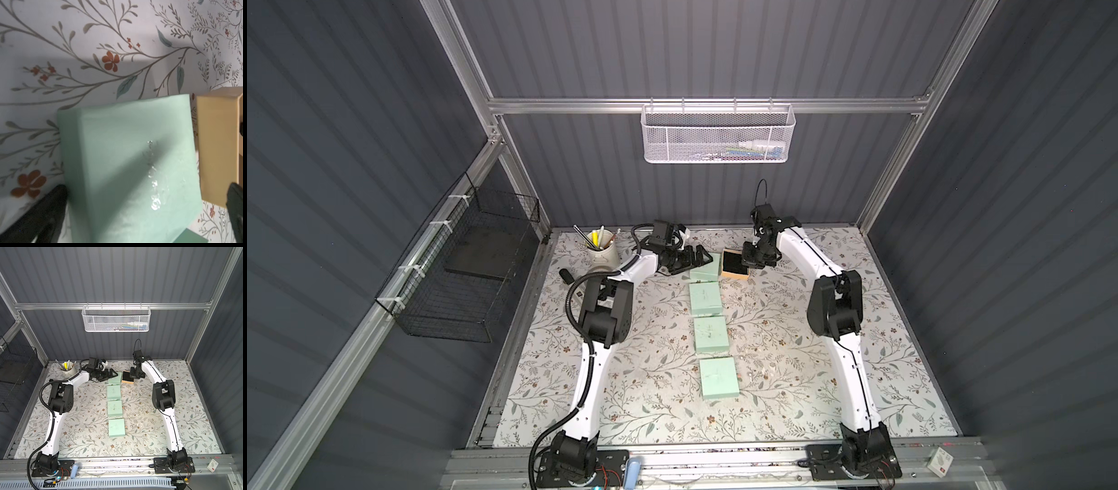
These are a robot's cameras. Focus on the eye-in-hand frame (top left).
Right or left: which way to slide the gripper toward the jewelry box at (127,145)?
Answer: left
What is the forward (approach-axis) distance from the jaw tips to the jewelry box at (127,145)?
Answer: 7 mm
